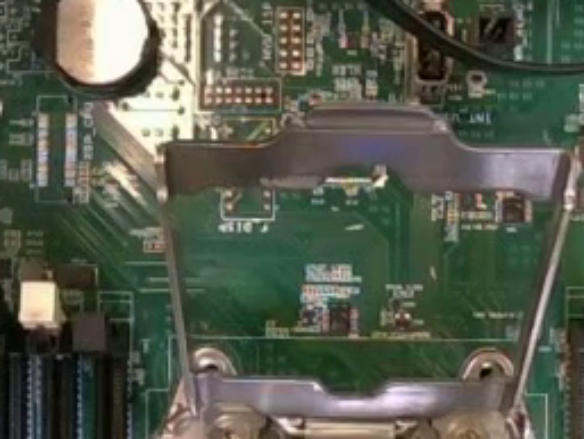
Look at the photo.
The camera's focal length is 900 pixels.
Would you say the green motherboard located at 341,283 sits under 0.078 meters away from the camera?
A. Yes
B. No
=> B.
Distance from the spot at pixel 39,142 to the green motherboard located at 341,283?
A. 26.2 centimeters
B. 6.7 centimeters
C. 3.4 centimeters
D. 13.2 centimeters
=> B.
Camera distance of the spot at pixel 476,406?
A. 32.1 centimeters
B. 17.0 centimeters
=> B.
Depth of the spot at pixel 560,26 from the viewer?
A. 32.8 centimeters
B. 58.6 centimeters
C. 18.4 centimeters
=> C.
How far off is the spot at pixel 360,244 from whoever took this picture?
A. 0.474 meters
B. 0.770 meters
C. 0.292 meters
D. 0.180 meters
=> D.
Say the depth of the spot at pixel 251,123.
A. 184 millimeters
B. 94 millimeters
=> A.
